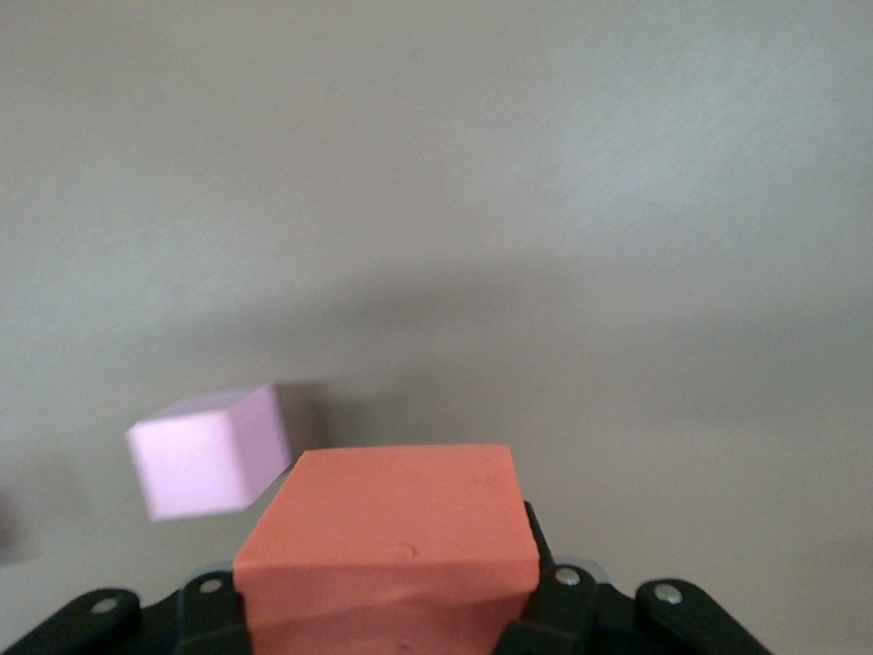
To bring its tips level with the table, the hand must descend 172 millimeters.
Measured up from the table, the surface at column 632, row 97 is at 0 millimeters.
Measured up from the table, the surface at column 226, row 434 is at 63 millimeters.
